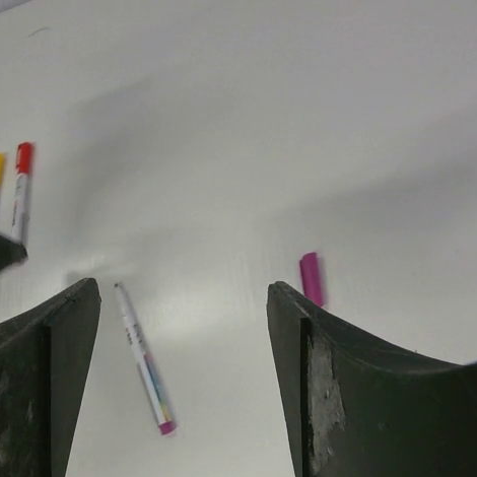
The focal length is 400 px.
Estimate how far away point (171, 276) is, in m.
0.350
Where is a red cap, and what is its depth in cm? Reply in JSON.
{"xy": [24, 149], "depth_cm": 44.7}
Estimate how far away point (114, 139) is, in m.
0.421
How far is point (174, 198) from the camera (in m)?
0.375
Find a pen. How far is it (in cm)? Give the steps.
Pixel: (135, 337)
Endpoints: (116, 283), (169, 432)
Span in pixels = √((169 − 116)² + (432 − 283)²) = 158 px
True span ≈ 13.3 cm
Distance = focal length × true span / span in pixels = 400 × 13.3 / 158 = 33.7 cm
